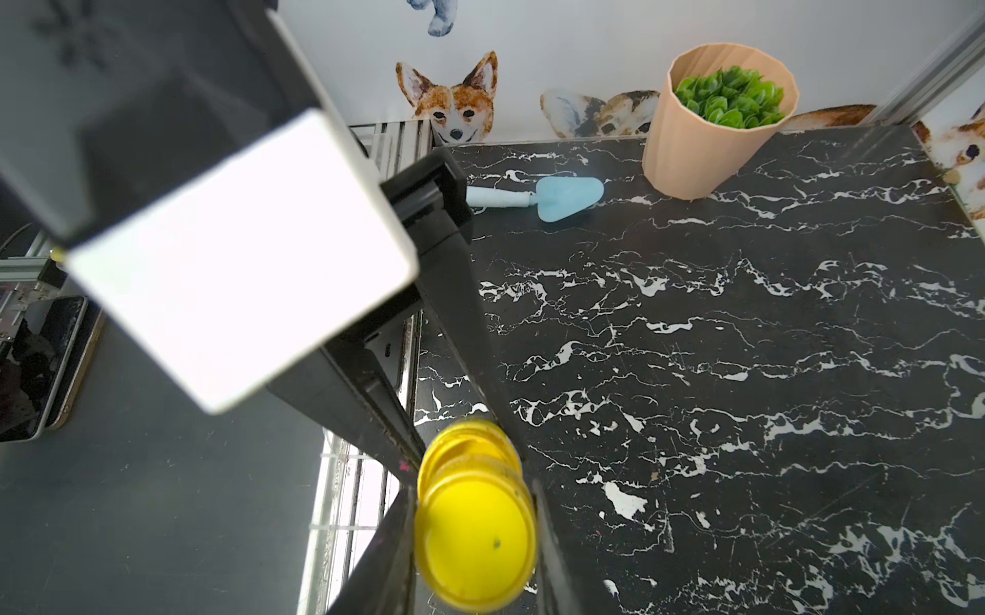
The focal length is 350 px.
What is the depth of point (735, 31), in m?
0.437
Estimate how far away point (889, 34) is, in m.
0.435
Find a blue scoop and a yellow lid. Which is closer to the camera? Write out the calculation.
Blue scoop: at (562, 195), depth ≈ 46.8 cm
Yellow lid: at (473, 521), depth ≈ 8.3 cm
Comparison: 8.3 < 46.8
Closer: yellow lid
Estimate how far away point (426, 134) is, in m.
0.548
